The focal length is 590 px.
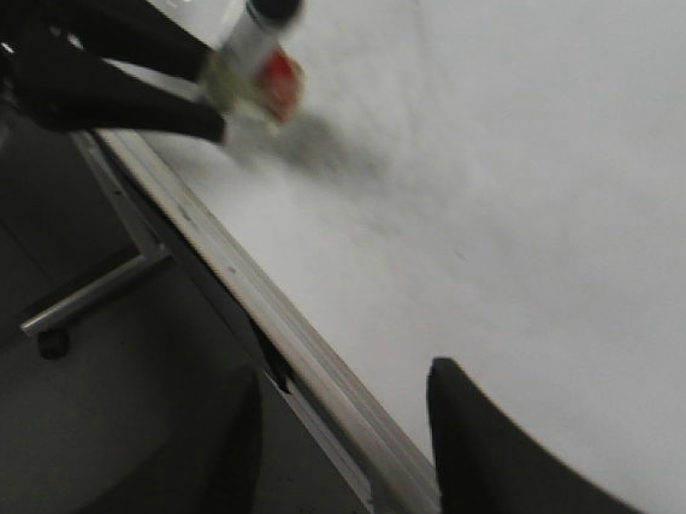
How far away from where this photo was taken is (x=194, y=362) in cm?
128.9

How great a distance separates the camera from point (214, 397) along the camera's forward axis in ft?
0.320

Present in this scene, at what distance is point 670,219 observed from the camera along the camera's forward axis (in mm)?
166

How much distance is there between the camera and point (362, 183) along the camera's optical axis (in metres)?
0.237

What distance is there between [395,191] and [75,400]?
1256 mm

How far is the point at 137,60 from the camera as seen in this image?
0.754ft

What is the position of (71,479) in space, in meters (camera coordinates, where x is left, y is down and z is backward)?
(0.544, 0.446, -1.203)

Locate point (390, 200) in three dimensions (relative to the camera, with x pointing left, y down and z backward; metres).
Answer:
(-0.019, -0.022, -0.228)

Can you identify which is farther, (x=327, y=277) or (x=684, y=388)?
(x=327, y=277)

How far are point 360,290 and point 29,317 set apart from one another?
1.267 m

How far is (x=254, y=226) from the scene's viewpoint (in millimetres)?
280

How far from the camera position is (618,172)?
174mm

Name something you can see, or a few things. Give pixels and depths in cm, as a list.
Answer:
- metal frame leg (84, 297): 132.9 cm

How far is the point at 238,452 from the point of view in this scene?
9.2 centimetres

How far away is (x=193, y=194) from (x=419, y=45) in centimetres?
14.9

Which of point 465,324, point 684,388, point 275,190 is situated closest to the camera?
point 684,388

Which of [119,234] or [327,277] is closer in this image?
[327,277]
